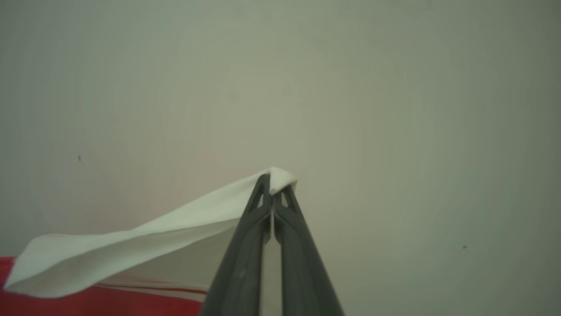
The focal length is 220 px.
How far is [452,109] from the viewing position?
0.302m

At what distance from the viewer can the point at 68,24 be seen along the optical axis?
32.8 centimetres

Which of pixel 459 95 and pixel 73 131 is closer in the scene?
pixel 459 95

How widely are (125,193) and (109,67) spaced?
212mm

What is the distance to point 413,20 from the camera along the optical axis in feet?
0.945

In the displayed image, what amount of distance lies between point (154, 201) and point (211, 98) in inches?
6.90

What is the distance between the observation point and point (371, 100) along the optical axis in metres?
0.315

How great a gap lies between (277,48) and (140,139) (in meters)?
0.260

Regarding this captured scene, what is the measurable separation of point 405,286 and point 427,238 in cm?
7.1

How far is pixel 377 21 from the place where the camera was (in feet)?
0.965

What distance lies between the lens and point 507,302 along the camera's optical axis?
0.282 meters

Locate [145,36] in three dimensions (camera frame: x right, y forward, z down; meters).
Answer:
(-0.212, 0.325, -0.214)

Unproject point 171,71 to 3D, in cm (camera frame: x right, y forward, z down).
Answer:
(-17.3, 33.3, -16.1)

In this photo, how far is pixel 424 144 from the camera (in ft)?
1.033

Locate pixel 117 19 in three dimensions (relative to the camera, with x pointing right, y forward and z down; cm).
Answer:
(-25.9, 32.3, -24.4)

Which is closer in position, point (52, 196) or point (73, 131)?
point (52, 196)

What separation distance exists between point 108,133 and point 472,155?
1.851 ft

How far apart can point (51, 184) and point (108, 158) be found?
0.091 metres

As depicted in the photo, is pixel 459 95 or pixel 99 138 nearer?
pixel 459 95

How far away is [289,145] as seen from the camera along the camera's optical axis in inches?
13.23

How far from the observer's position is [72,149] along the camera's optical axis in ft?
1.124
